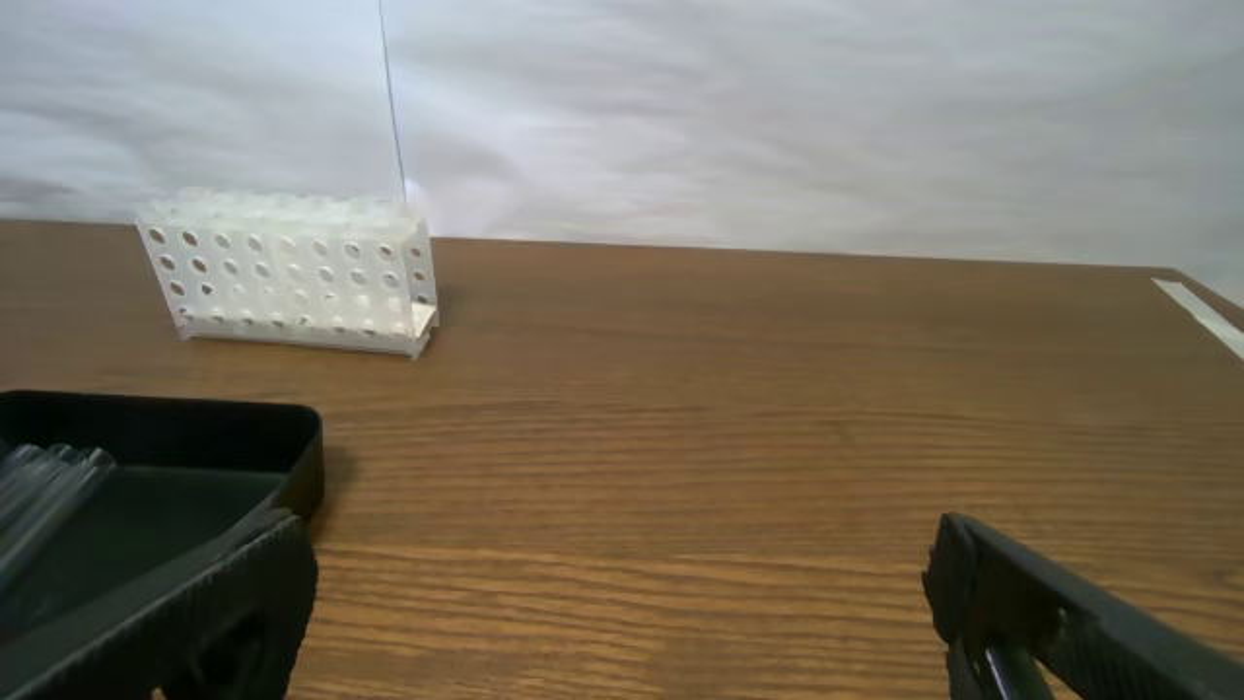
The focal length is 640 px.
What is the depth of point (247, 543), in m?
0.083
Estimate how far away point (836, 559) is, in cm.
31.3
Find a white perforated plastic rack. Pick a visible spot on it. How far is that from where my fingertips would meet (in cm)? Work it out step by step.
Where the fingertips would meet: at (625, 545), depth ≈ 9.8 cm
White perforated plastic rack: at (286, 269), depth ≈ 44.0 cm
Ahead = object depth - fingertip depth = 44.0 - 9.8 = 34.2 cm
Right of the fingertips ≈ -23.4 cm
Down from the fingertips ≈ -9.0 cm
Distance = √(ahead² + right² + down²) = √(34.2² + (-23.4)² + (-9.0)²) = 42.4 cm
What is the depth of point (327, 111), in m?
0.565
